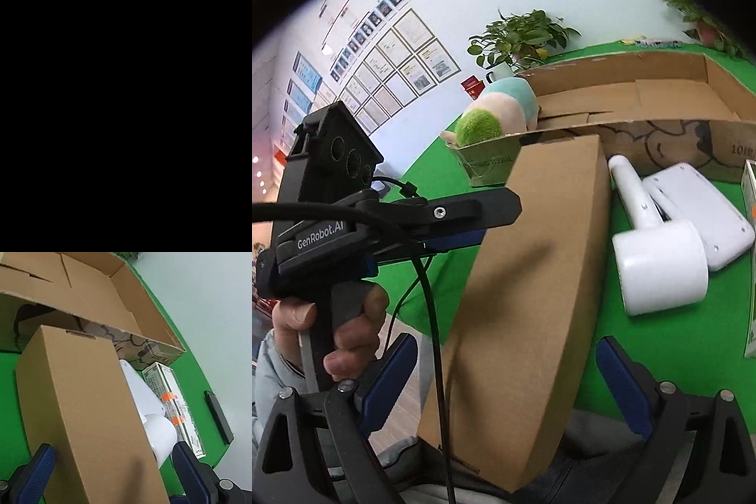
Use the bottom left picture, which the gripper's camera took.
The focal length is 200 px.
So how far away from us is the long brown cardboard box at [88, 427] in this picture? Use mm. about 130mm
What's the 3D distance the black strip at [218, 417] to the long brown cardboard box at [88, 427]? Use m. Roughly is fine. about 0.53m
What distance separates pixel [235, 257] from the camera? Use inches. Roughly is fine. about 27in
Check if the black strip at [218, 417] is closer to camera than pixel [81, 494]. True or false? false
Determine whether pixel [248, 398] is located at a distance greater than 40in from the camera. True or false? false
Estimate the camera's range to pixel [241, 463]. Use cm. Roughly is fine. about 61cm
